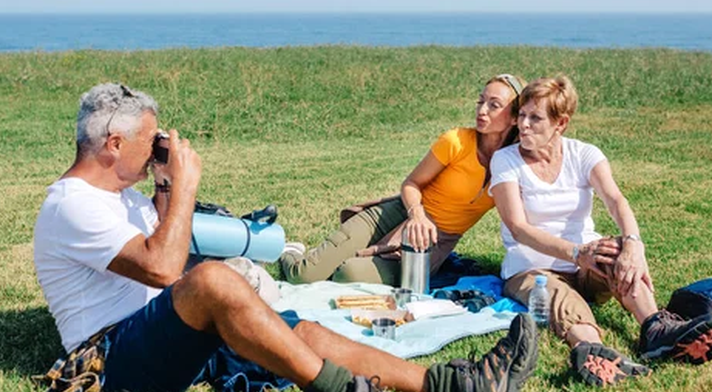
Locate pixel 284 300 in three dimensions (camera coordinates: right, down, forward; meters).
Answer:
(-0.48, 0.71, 6.18)

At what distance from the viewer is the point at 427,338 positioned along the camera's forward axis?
5351 millimetres

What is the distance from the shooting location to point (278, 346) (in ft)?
12.3

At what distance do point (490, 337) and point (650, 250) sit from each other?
8.93 ft

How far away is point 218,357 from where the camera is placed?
443cm

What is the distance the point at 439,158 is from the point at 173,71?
51.7 ft

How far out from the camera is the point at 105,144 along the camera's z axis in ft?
13.9

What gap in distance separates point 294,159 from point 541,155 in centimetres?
662

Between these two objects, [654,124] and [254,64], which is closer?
[654,124]

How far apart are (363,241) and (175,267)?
2.87 metres

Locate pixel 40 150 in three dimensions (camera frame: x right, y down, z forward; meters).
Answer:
(-4.41, -0.64, 12.69)

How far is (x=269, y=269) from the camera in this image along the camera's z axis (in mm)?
7101

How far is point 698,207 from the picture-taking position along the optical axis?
917 centimetres

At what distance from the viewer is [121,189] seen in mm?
4339

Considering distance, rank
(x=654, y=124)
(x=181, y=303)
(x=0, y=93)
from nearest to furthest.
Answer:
(x=181, y=303)
(x=654, y=124)
(x=0, y=93)

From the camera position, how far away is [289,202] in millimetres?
9417

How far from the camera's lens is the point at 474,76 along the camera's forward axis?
2232 centimetres

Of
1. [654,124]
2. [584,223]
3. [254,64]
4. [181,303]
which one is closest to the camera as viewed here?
[181,303]

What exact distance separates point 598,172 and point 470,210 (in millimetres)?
1016

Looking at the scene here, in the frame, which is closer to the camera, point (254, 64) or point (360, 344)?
point (360, 344)

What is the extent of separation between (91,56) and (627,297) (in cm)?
2238

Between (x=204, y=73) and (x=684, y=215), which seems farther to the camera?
(x=204, y=73)

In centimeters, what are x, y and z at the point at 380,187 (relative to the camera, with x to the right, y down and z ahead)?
(28, -10, 1035)
